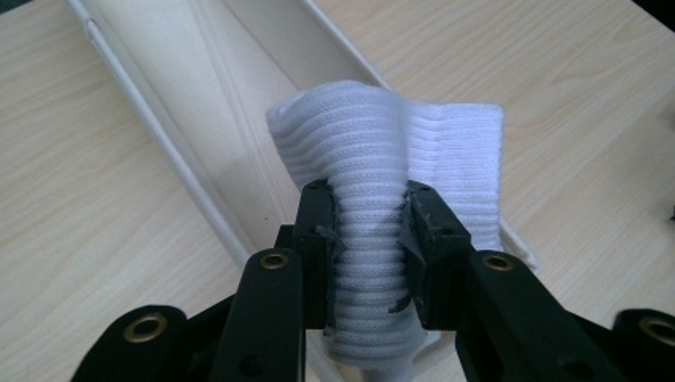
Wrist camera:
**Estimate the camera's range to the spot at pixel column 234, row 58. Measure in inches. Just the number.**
11.2

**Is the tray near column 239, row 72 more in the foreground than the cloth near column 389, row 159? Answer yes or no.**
No.

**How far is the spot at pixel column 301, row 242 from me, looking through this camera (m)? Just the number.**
0.078

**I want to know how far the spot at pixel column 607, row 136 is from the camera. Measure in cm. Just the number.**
29.6

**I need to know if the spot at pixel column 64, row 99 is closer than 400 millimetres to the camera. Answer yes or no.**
Yes.

